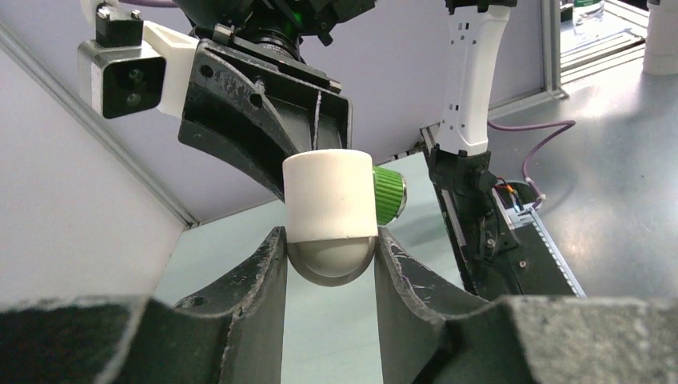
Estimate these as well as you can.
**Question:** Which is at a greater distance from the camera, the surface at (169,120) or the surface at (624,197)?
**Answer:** the surface at (169,120)

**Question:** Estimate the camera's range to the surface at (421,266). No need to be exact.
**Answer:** approximately 10 centimeters

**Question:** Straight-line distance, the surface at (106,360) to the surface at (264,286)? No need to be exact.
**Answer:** approximately 5 centimeters

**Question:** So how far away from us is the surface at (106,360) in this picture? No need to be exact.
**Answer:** approximately 3 centimeters

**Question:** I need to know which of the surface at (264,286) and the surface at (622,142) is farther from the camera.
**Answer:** the surface at (622,142)

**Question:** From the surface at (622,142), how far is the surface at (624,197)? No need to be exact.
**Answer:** approximately 13 centimeters

